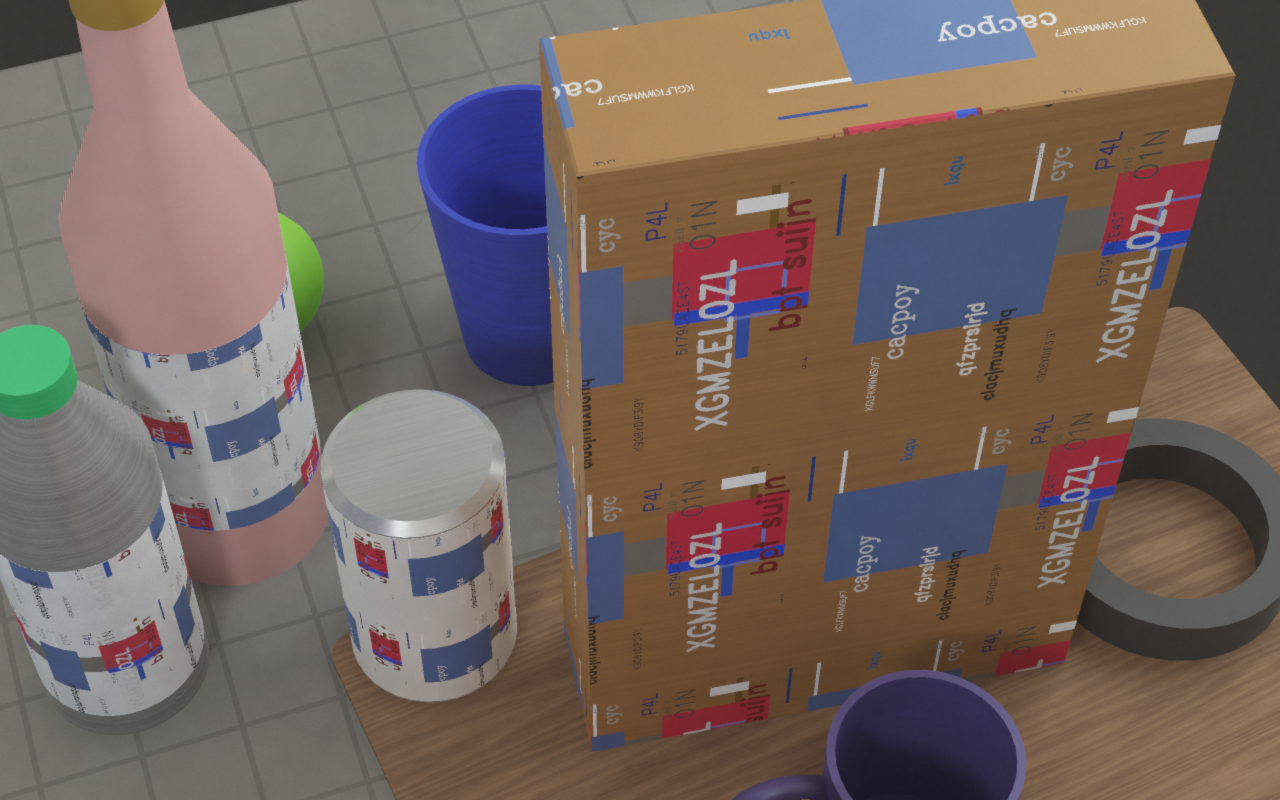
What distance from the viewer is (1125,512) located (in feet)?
3.095

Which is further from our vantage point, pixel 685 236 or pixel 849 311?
pixel 849 311

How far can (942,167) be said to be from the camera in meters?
0.648

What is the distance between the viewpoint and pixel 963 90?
0.639m

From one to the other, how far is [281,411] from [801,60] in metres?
0.297

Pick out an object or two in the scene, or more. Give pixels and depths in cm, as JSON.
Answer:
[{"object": "can", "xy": [422, 543], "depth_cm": 79.5}]

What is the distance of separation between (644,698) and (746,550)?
0.312 feet

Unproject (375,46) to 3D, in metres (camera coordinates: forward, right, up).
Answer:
(1.118, -0.131, 0.175)

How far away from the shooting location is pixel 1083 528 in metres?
0.820

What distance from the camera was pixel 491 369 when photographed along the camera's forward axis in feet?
3.229

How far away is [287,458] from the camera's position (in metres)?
0.879

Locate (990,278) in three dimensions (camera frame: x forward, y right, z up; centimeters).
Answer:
(69.3, 10.8, 3.7)

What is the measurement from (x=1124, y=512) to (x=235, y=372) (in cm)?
37.5

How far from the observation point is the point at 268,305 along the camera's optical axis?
81.4 centimetres

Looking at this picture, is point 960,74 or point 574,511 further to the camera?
point 574,511

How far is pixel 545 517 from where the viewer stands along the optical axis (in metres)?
0.944

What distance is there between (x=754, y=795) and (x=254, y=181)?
275 mm

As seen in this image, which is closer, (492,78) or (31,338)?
(31,338)
